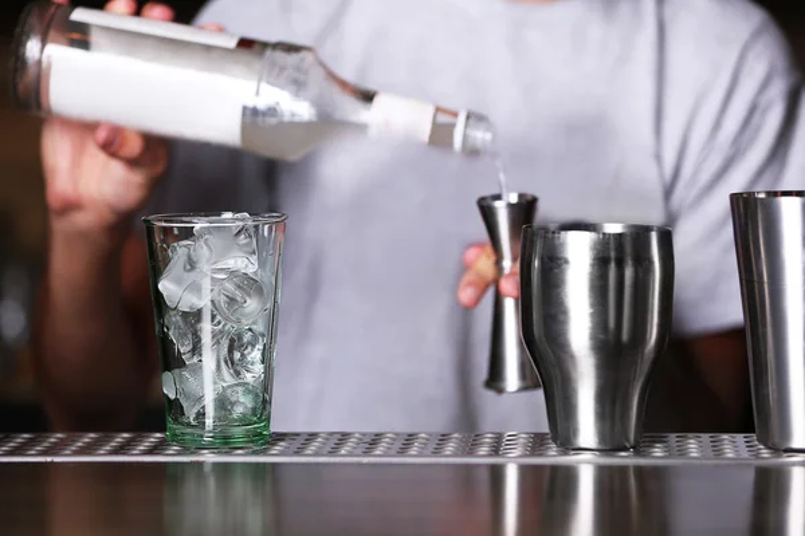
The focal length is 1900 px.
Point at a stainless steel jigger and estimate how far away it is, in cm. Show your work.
Location: (507, 308)
Endpoints: (507, 196), (510, 391)
Size in the image = √((510 − 507)² + (391 − 196)²) = 195 px
Actual size ≈ 13.5 cm
Distance from the camera = focal length × actual size ÷ size in the image = 1900 × 13.5 ÷ 195 = 131.5 cm
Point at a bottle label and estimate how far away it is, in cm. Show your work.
Location: (154, 28)
Endpoints: (71, 14), (238, 42)
Size in the image = √((238 − 71)² + (42 − 14)²) = 169 px
Actual size ≈ 11.1 cm
Distance from the camera = focal length × actual size ÷ size in the image = 1900 × 11.1 ÷ 169 = 124.8 cm
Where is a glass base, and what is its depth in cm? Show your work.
Location: (219, 436)
Endpoints: (165, 436), (270, 436)
Size in the image = 270 − 165 = 105 px
Actual size ≈ 5.8 cm
Distance from the camera = focal length × actual size ÷ size in the image = 1900 × 5.8 ÷ 105 = 105.0 cm
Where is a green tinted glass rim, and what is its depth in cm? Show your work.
Location: (215, 219)
Endpoints: (142, 220), (287, 217)
Size in the image = √((287 − 142)² + (220 − 217)²) = 145 px
Actual size ≈ 8.1 cm
Distance from the camera = focal length × actual size ÷ size in the image = 1900 × 8.1 ÷ 145 = 106.1 cm
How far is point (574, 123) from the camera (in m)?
1.593
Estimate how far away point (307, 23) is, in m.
1.617
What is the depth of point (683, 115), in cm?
159.2
